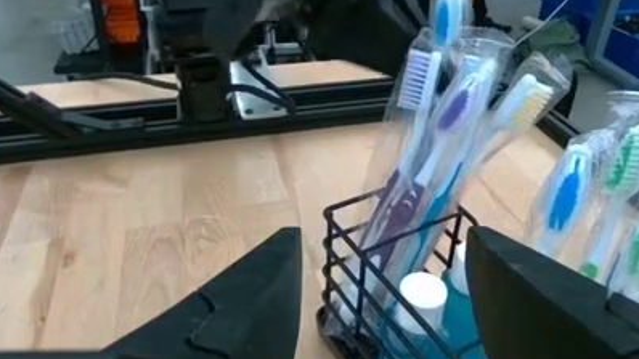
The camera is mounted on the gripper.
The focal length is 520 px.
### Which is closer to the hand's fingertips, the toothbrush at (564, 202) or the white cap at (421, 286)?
toothbrush

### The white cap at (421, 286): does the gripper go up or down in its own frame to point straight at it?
down

